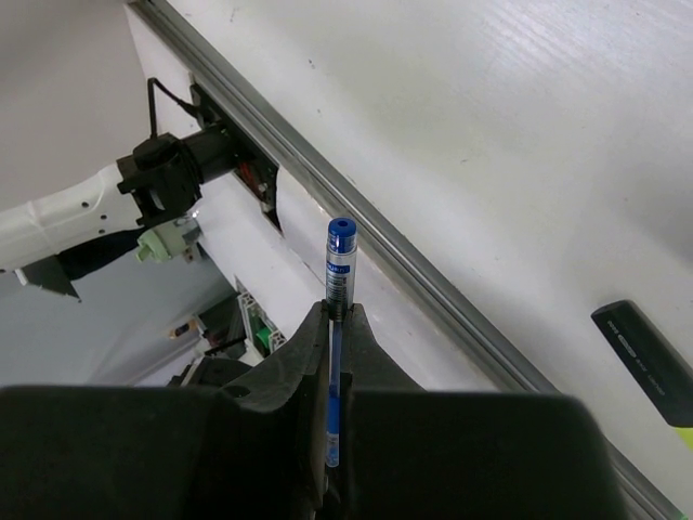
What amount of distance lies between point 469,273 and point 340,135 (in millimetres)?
163

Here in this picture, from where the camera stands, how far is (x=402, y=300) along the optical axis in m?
0.43

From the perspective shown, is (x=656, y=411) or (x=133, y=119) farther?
(x=133, y=119)

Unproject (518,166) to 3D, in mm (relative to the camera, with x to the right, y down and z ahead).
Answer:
(95, -53, 248)

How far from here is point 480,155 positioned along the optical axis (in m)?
0.27

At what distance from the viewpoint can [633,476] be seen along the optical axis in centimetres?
30.4

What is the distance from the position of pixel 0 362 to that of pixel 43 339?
0.24 m

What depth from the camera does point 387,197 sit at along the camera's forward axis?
367 mm

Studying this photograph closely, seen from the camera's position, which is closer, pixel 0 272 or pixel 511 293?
pixel 511 293

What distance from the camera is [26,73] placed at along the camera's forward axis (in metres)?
0.61

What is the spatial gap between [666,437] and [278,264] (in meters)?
0.55

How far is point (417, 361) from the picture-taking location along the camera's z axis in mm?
470

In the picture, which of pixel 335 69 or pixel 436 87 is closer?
pixel 436 87

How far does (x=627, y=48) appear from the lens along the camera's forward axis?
176 millimetres

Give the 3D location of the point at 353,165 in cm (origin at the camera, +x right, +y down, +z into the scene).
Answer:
(-0.2, -8.2, 38.1)

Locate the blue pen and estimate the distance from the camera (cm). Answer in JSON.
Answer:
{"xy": [339, 255], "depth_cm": 12.5}

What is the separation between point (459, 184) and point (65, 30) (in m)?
0.64

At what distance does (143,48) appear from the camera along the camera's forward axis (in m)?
0.66
